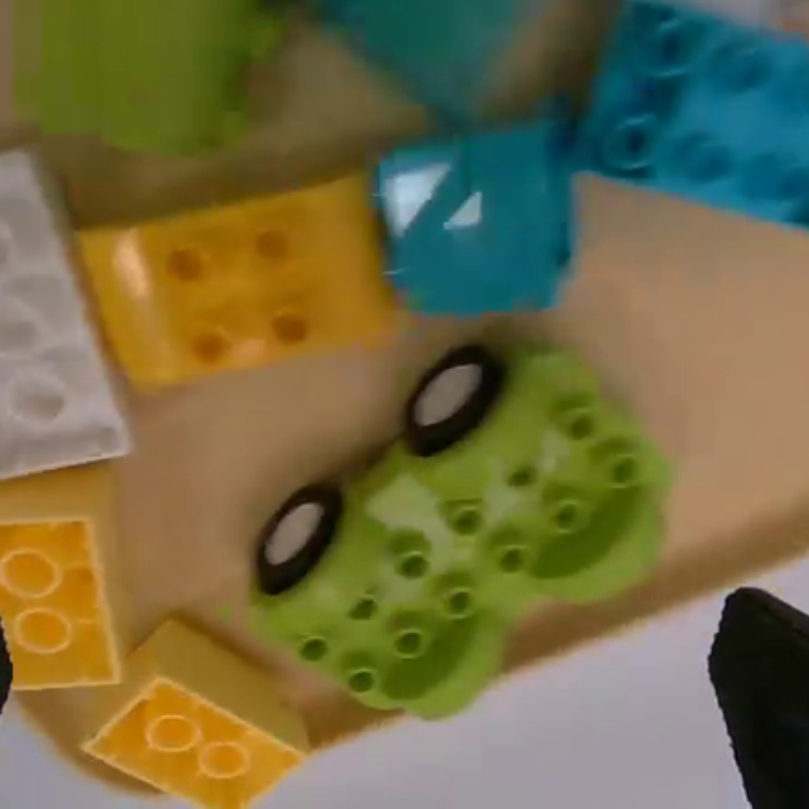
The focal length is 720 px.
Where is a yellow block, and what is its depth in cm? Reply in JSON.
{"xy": [259, 281], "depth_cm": 14.2}
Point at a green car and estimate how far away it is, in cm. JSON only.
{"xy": [521, 488], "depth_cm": 16.4}
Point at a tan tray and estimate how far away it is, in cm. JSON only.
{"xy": [762, 345], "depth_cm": 18.5}
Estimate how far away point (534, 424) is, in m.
0.158
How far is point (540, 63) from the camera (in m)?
0.146
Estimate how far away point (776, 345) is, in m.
0.185
